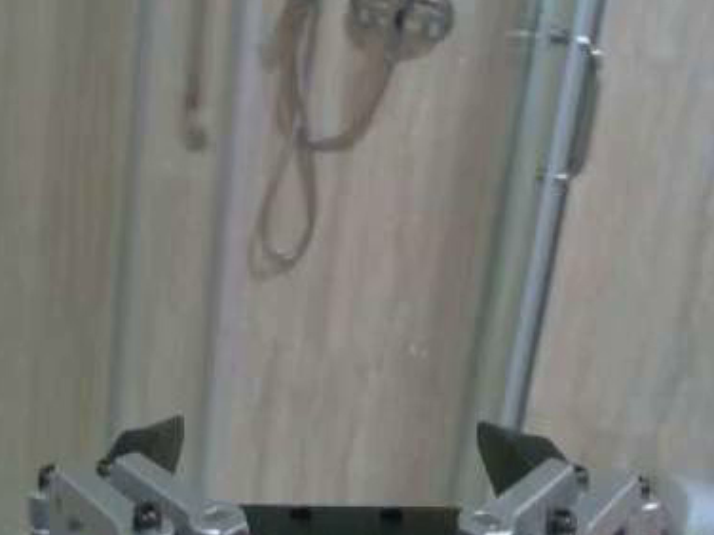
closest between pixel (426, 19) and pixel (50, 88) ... pixel (50, 88)
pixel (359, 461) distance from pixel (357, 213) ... 32.8 cm
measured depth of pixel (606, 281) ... 106.0 cm
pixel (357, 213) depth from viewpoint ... 104.2 cm
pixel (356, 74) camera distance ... 101.9 cm
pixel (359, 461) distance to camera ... 109.9 cm
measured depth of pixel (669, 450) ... 109.0 cm
